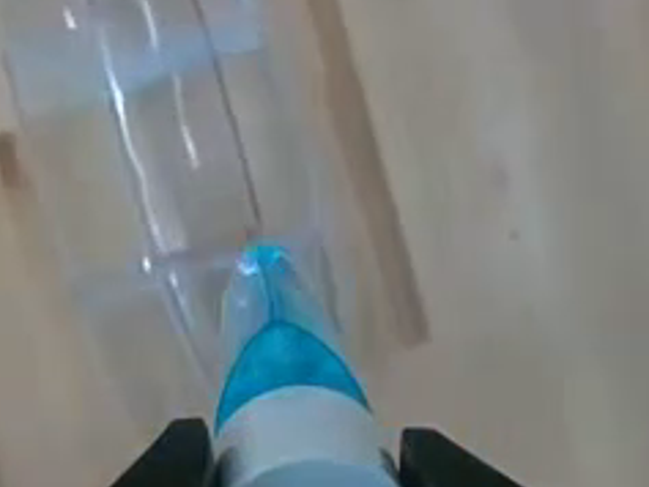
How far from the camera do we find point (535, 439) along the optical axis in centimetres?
31.4

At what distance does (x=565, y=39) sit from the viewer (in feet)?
1.045

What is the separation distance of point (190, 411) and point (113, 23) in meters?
0.144

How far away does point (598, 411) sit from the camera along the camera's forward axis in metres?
0.314

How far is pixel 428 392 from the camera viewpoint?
0.317m

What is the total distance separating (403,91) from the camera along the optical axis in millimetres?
320

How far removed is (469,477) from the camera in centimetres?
9.1

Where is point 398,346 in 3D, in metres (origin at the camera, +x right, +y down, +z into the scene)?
(0.025, 0.037, 0.319)

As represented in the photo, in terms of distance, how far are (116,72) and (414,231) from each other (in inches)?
4.79

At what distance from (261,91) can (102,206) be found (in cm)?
7.1

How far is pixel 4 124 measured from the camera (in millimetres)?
325

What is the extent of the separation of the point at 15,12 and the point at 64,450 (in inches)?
6.50

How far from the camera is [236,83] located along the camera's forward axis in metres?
0.317

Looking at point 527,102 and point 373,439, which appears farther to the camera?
point 527,102

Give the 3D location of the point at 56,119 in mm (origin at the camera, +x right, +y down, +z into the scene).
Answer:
(-100, -46, 323)

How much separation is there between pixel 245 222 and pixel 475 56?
9.8 centimetres

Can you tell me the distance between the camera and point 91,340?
32.4cm

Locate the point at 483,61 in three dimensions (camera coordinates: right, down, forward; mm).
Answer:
(53, -62, 320)

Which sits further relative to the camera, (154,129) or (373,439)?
(154,129)

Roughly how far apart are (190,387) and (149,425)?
0.021m
